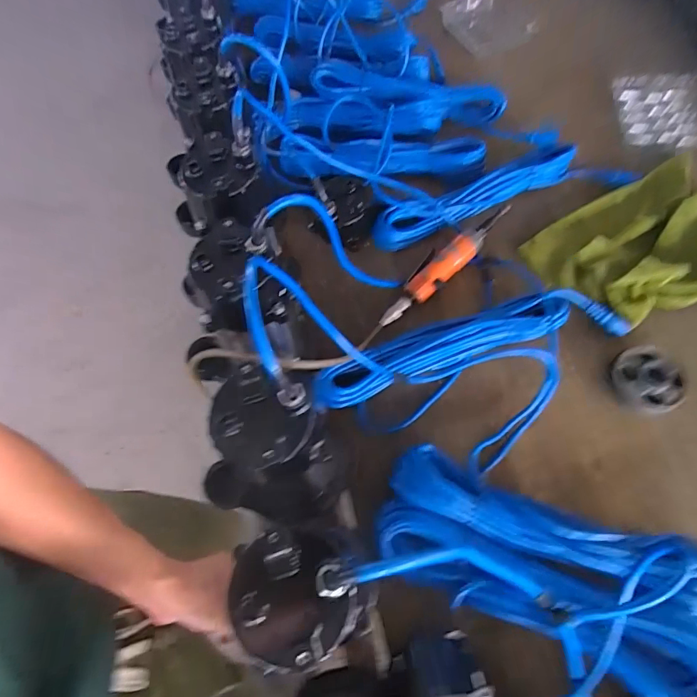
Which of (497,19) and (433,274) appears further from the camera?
(497,19)

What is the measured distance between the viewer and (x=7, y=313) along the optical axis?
2.01 metres

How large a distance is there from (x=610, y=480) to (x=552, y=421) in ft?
0.32

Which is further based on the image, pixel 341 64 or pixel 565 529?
pixel 341 64

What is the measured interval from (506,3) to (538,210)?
634 millimetres

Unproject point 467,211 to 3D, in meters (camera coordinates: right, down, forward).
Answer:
(0.191, -0.219, 0.692)

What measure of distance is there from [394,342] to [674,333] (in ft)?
1.54

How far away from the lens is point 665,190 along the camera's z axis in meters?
0.73

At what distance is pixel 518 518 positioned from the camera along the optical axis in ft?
1.57

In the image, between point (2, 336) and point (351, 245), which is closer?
point (351, 245)

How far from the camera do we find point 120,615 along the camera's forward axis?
424 millimetres

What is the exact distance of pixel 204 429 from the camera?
4.580 ft

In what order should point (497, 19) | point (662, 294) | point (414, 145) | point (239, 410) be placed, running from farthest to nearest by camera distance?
point (497, 19) > point (414, 145) > point (662, 294) > point (239, 410)

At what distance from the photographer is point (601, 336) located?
59.9 centimetres

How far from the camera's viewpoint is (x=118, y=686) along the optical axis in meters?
0.41

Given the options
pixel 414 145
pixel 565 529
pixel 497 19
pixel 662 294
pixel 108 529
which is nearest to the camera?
pixel 108 529

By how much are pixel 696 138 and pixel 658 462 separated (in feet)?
2.04

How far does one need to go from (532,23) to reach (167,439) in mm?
1504

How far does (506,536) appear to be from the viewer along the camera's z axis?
0.47 meters

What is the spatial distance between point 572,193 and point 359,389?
546 mm

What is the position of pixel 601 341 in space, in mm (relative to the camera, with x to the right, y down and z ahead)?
(350, -10, 598)

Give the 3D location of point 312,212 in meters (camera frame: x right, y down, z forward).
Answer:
(-0.056, -0.212, 0.676)

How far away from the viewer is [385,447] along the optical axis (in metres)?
0.56
